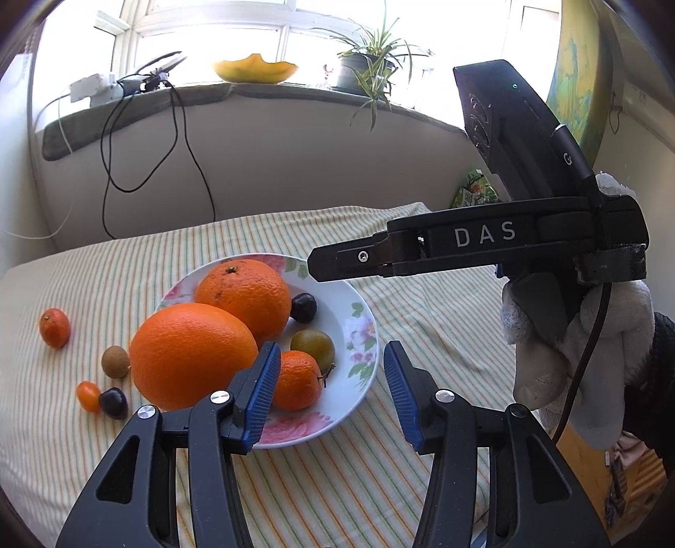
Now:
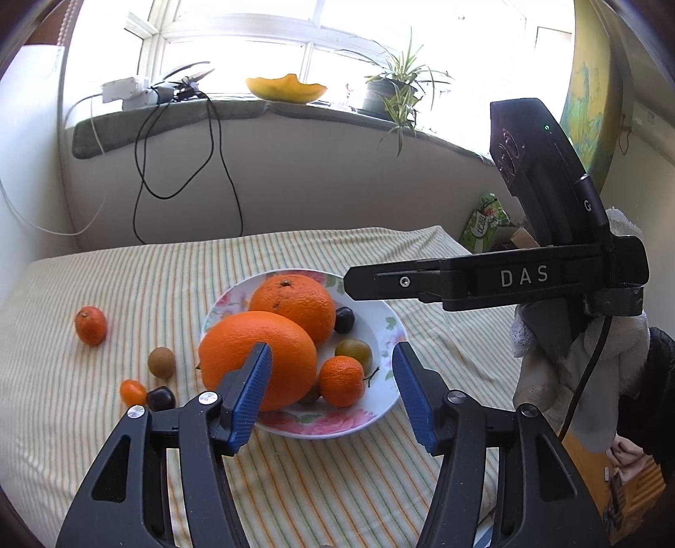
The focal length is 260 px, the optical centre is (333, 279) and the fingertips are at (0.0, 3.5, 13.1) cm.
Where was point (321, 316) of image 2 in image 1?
[269, 305]
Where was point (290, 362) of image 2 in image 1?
[216, 361]
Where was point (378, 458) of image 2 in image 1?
[342, 465]
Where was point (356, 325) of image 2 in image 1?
[319, 313]
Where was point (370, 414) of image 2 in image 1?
[326, 418]
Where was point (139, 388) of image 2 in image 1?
[93, 390]
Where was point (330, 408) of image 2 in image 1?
[282, 411]
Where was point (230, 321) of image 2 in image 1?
[158, 315]
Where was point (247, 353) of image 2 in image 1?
[167, 352]
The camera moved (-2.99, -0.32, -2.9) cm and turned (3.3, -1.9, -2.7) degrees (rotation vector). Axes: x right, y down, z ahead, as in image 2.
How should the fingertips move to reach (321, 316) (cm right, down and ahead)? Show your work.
Match in image 1: (269, 305)
Lens distortion: small
Without the rotation = (269, 305) rotated by (-3.3, 1.9, 2.7) degrees = (276, 317)
Shift in x = 276 - 321 = -45 px
Pixels from centre = 276 - 333 = -57 px
Depth = (focal length * move right - pixels from centre * move ahead) / shift = (260 * (-2.99) - (-57) * (-2.9)) / (-45) = (-777.4 - 165.3) / (-45) = -942.7 / (-45) = 20.9 cm
Right of the camera = (x - centre x) * depth / focal length = (321 - 333) * 20.9 / 260 = -1.0 cm
Down from the camera = (y - centre y) * depth / focal length = (316 - 279) * 20.9 / 260 = 3.0 cm
Offset = (right, down, depth) - fingertips = (-1.0, 3.0, 20.9) - (0.0, 3.5, 13.1) = (-1.0, -0.5, 7.8) cm
Between the fingers? no
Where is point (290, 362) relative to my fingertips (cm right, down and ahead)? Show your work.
Match in image 1: (216, 361)
Lens distortion: too large to triangulate
Depth by eye ≈ 14.1 cm
Right of the camera ≈ -2.4 cm
Down from the camera ≈ 4.7 cm
Offset = (right, down, depth) - fingertips = (-2.4, 4.7, 14.1) - (0.0, 3.5, 13.1) = (-2.4, 1.2, 1.0) cm
Between the fingers? maybe
